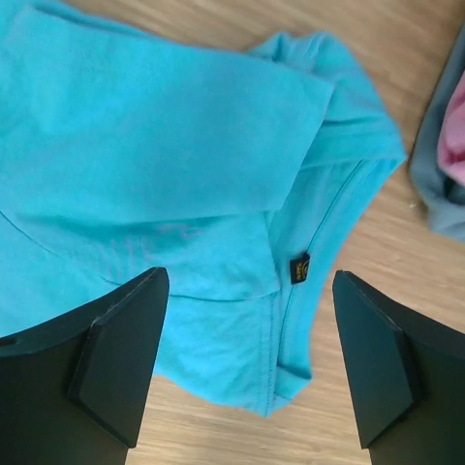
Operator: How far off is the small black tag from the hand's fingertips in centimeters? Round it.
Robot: 10 cm.
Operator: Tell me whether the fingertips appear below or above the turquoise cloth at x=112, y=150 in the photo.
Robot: Below.
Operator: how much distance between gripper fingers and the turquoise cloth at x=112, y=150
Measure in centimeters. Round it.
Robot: 12 cm.
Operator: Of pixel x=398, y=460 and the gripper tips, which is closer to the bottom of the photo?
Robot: Pixel x=398, y=460.
